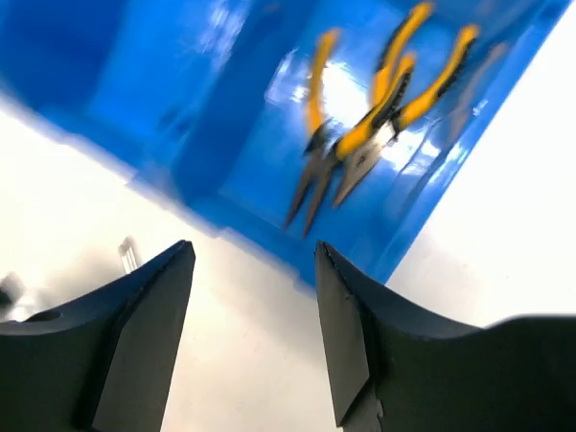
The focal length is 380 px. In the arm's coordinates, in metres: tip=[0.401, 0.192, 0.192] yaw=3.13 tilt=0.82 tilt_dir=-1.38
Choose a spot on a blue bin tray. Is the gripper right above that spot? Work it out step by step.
Blue bin tray: at (176, 70)
Spot straight below the gripper: (306, 209)
Gap right in the image ~ -0.118 m
Gap up in the image ~ 0.122 m
Image right, in the arm's axes = (cos(yaw), sin(yaw)) = (cos(3.13), sin(3.13)) = (-1.000, 0.012)
Image up, in the arm's axes = (-sin(yaw), cos(yaw)) = (-0.012, -1.000)
Move = gap right * image right + gap up * image up = -0.118 * (-1.000, 0.012) + 0.122 * (-0.012, -1.000) = (0.117, -0.123) m
New position = tip + move = (0.401, 0.192) + (0.117, -0.123) = (0.518, 0.069) m
Length of the move = sqrt(0.117**2 + (-0.123)**2) = 0.170 m
Lined up (within 0.02 m)? 0.170 >= 0.02, so no
